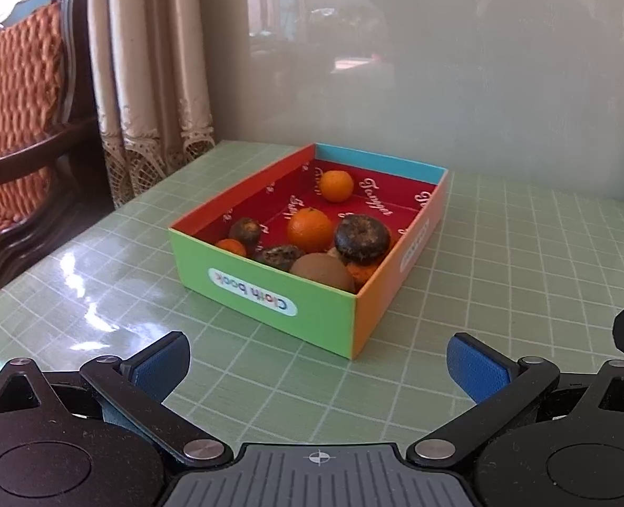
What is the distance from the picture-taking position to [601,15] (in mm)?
374

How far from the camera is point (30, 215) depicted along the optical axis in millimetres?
652

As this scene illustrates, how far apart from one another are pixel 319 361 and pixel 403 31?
0.503m

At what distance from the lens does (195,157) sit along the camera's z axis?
696 mm

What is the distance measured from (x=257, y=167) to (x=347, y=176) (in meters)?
0.174

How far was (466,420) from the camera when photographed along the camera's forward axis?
0.223 feet

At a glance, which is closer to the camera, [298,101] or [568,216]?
[568,216]

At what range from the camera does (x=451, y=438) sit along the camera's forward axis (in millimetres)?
63

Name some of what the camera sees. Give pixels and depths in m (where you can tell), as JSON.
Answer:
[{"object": "dark wrinkled fruit", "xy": [362, 237], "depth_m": 0.310}, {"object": "orange", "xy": [310, 228], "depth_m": 0.355}, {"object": "bench", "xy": [505, 278], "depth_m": 0.341}, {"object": "brown fruit", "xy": [323, 272]}]

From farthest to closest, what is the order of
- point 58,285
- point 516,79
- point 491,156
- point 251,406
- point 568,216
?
point 491,156, point 516,79, point 568,216, point 58,285, point 251,406

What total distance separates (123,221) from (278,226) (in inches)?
7.55

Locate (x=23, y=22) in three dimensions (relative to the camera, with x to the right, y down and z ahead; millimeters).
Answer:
(-717, -558, 645)

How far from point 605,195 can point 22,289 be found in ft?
2.639

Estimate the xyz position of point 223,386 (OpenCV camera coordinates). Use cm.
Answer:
(-5.9, 8.9, 24.9)

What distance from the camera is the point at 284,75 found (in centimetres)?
63.5

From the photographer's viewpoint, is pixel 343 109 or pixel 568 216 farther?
pixel 343 109

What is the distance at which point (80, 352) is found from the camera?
0.872 feet

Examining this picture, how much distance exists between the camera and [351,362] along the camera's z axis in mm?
268
